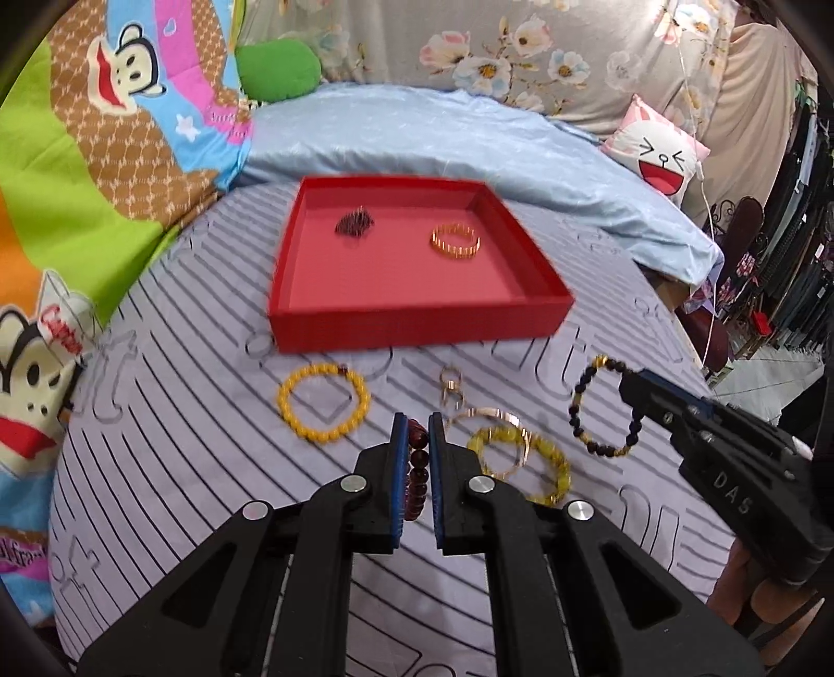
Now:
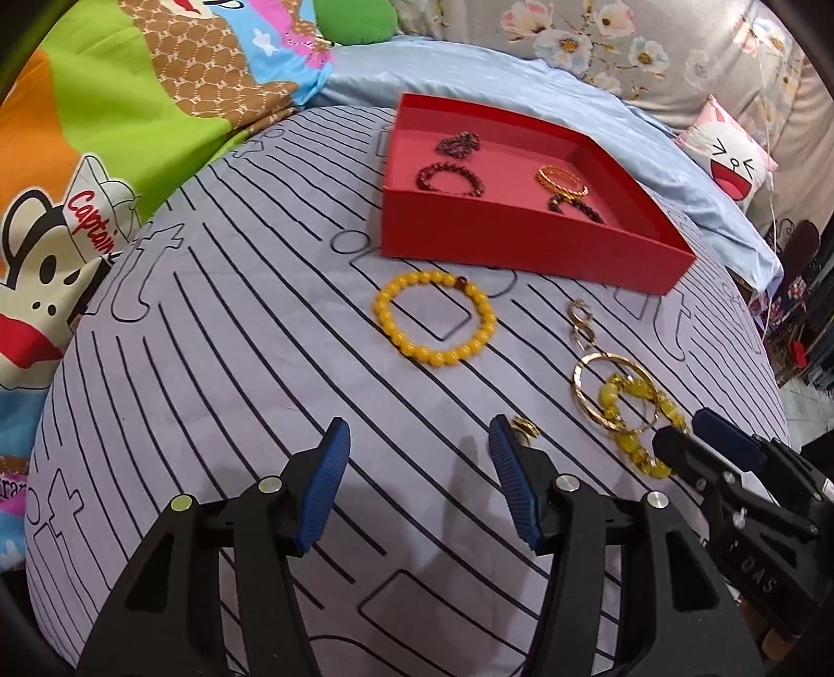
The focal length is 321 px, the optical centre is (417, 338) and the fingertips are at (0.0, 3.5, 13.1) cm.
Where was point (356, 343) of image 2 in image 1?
[266, 429]
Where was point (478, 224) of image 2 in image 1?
[353, 323]
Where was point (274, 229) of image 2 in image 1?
[203, 336]
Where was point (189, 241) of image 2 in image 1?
[142, 349]
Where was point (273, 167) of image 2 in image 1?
[199, 269]
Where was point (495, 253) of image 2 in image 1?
[374, 338]
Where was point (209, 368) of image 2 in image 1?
[171, 455]
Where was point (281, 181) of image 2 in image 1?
[206, 286]
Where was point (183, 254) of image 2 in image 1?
[139, 362]
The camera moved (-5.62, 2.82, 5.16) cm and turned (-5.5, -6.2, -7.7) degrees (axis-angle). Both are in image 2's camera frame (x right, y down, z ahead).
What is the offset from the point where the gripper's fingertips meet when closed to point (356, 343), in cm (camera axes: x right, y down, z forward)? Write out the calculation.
Match in image 1: (266, 429)
Lens distortion: too large to triangulate
Depth ≈ 16.0 cm
Right of the camera = (x - centre x) · depth / focal length = (356 - 417) · 16.0 / 321 = -3.0 cm
Down from the camera = (y - centre y) · depth / focal length = (343 - 338) · 16.0 / 321 = 0.2 cm
Offset = (right, down, depth) - fingertips = (-3.0, 0.2, 16.0) - (0.0, 3.5, 13.1) = (-3.0, -3.3, 2.9) cm
Between the fingers? no
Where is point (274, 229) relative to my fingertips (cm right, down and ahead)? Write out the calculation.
Match in image 1: (203, 336)
Lens distortion: too large to triangulate
Depth ≈ 19.9 cm
Right of the camera ≈ -10.0 cm
Down from the camera ≈ -7.6 cm
Offset = (right, down, depth) - fingertips = (-10.0, -7.6, 19.9) - (0.0, 3.5, 13.1) = (-10.0, -11.1, 6.8) cm
Between the fingers? no
